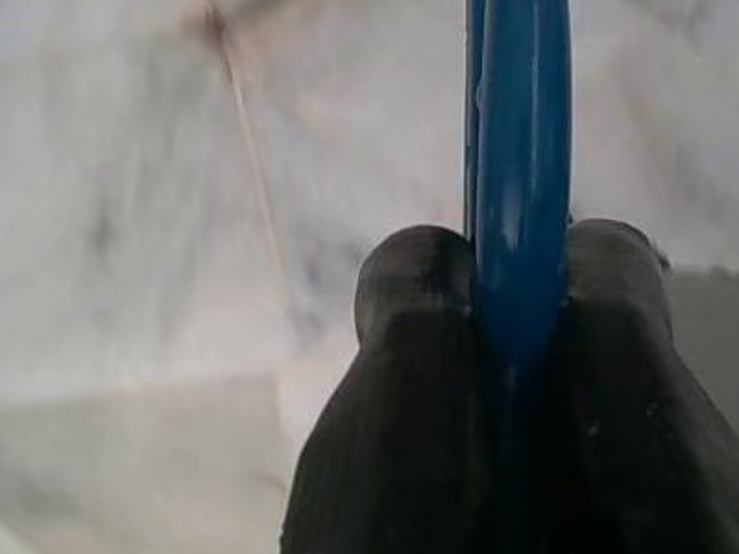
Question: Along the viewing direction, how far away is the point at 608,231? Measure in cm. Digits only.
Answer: 8.9

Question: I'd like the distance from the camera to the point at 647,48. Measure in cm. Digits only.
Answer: 56.6

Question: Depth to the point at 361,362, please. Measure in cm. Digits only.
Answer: 7.2

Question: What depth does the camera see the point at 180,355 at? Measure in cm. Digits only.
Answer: 71.9

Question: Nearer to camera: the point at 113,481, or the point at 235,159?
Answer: point at 235,159

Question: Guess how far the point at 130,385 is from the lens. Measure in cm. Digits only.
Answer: 73.7

